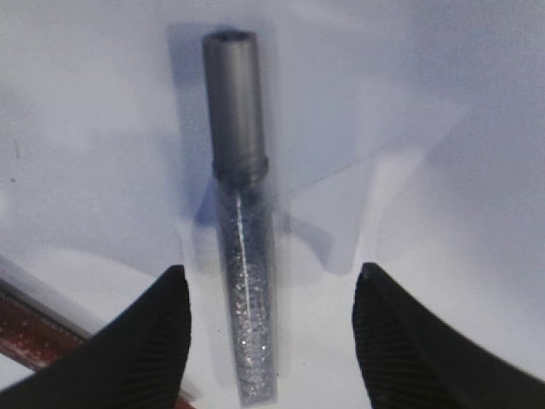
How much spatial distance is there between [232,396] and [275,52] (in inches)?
5.25

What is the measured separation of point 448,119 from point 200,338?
106 mm

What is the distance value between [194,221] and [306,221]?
0.032m

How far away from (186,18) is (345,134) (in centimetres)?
4.7

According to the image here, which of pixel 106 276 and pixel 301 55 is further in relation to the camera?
pixel 106 276

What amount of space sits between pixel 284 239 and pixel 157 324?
0.048m

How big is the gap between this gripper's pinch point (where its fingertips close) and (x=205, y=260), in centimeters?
2.1

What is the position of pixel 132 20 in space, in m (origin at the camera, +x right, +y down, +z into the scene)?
(-0.031, -0.036, 0.091)

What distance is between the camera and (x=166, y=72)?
9.7cm

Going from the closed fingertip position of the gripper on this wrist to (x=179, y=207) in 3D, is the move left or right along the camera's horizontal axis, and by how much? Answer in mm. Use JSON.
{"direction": "left", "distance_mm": 25}

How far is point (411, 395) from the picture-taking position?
0.257ft

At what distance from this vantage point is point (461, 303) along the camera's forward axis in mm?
144

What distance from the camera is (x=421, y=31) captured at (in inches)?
3.76

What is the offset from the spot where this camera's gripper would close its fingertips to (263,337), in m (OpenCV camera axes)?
(-0.002, 0.023, 0.016)

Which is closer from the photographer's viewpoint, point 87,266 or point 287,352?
point 87,266

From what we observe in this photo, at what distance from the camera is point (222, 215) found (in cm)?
11.1

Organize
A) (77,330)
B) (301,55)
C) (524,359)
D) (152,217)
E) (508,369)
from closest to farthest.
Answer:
(508,369) → (301,55) → (152,217) → (77,330) → (524,359)

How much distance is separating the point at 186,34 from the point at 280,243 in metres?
0.064

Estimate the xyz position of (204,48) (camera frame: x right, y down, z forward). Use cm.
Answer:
(-1.5, -3.0, 9.0)

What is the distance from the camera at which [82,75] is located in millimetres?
97

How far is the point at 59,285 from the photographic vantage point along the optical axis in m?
0.129

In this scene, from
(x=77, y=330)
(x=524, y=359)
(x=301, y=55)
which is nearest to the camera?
(x=301, y=55)

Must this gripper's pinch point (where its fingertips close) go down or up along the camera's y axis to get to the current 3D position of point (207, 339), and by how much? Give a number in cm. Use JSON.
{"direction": "down", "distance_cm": 2.7}

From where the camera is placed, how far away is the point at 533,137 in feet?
0.366

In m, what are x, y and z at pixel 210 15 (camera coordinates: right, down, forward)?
(-0.014, -0.038, 0.091)

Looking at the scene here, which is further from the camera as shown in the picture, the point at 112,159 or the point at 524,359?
the point at 524,359

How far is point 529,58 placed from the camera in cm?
10.0
